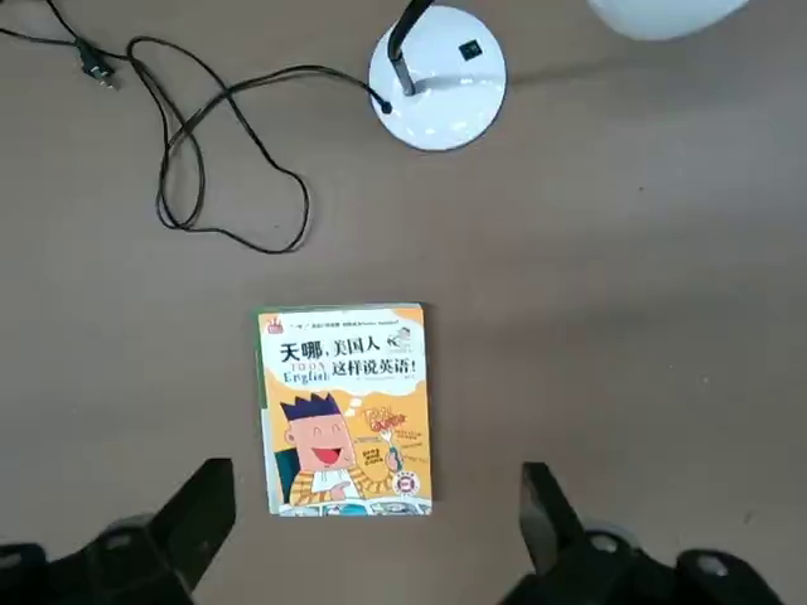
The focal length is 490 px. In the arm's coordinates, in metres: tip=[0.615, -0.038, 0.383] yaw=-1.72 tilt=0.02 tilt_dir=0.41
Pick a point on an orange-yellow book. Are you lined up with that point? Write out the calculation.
Orange-yellow book: pixel (341, 368)
Going straight down, the gripper lands at: (407, 318)
Offset right in the picture ≈ -0.073 m
Offset up in the picture ≈ -0.057 m
Picture right, in the arm's axes = (cos(yaw), sin(yaw)) = (cos(-1.72), sin(-1.72)) = (-0.149, -0.989)
Picture up, in the arm's axes = (-sin(yaw), cos(yaw)) = (0.989, -0.149)
Move = offset right × picture right + offset up × picture up = -0.073 × (-0.149, -0.989) + (-0.057) × (0.989, -0.149) = (-0.045, 0.081) m
Goal = tip + move = (0.615, -0.038) + (-0.045, 0.081) = (0.570, 0.043) m
Distance to move = √((-0.045)² + 0.081²) = 0.093 m
Lined up (within 0.02 m)? 0.093 ≥ 0.02, so no
